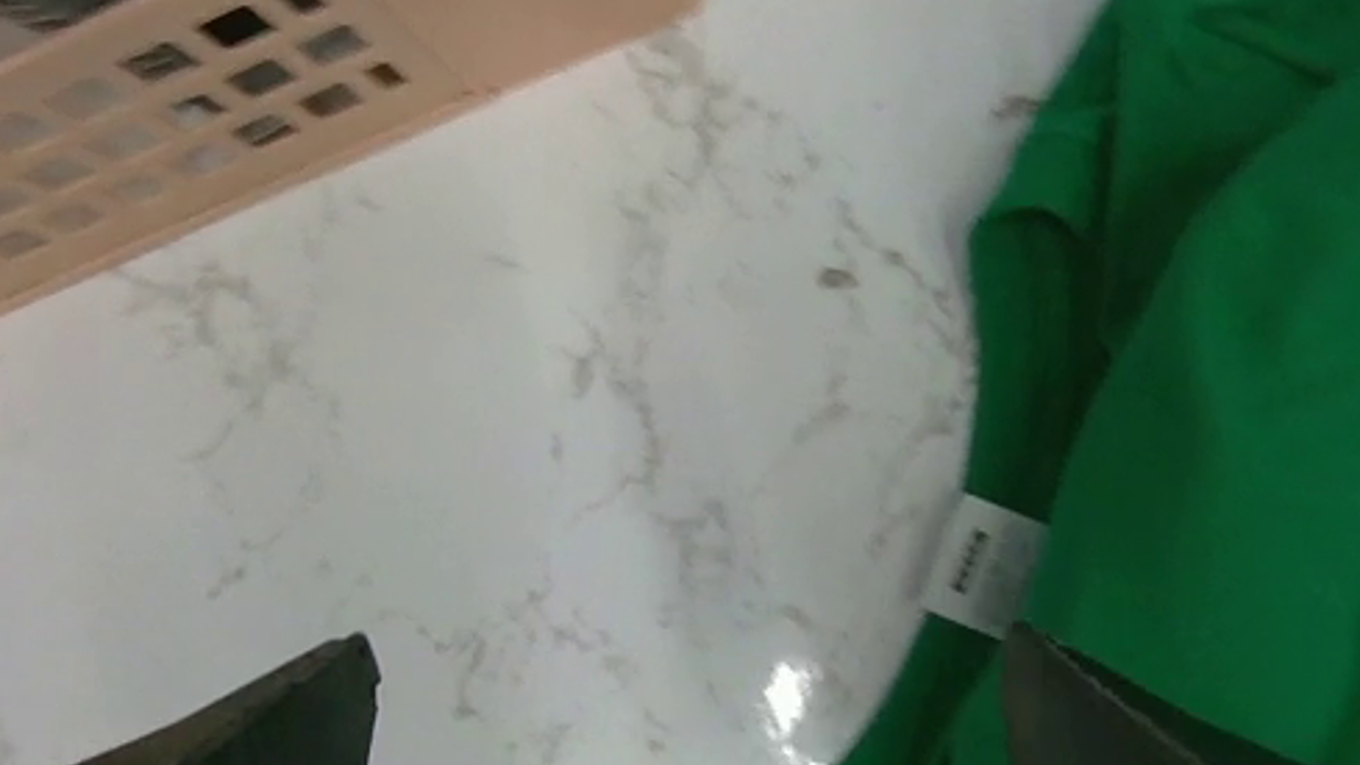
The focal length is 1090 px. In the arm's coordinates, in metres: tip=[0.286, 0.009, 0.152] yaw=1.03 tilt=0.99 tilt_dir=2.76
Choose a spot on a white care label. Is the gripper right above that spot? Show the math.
White care label: at (991, 546)
Where the gripper would land: (816, 639)
Gap right in the picture ≈ 0.046 m
Gap up in the picture ≈ 0.023 m
Picture right, in the arm's axes = (cos(yaw), sin(yaw)) = (cos(1.03), sin(1.03)) = (0.515, 0.857)
Picture up, in the arm's axes = (-sin(yaw), cos(yaw)) = (-0.857, 0.515)
Move = gap right × picture right + gap up × picture up = 0.046 × (0.515, 0.857) + 0.023 × (-0.857, 0.515) = (0.004, 0.051) m
Target = tip + move = (0.286, 0.009) + (0.004, 0.051) = (0.290, 0.060) m
Length of the move = √(0.004² + 0.051²) = 0.051 m
Lined up (within 0.02 m)? 0.051 ≥ 0.02, so no
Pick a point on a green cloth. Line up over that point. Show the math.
Green cloth: at (1269, 251)
Where the gripper would land: (816, 639)
Gap right in the picture ≈ 0.102 m
Gap up in the picture ≈ 0.080 m
Picture right, in the arm's axes = (cos(yaw), sin(yaw)) = (cos(1.03), sin(1.03)) = (0.515, 0.857)
Picture up, in the arm's axes = (-sin(yaw), cos(yaw)) = (-0.857, 0.515)
Move = gap right × picture right + gap up × picture up = 0.102 × (0.515, 0.857) + 0.080 × (-0.857, 0.515) = (-0.016, 0.129) m
Target = tip + move = (0.286, 0.009) + (-0.016, 0.129) = (0.270, 0.138) m
Length of the move = √((-0.016)² + 0.129²) = 0.130 m
Already lined up (within 0.02 m)? 0.130 ≥ 0.02, so no
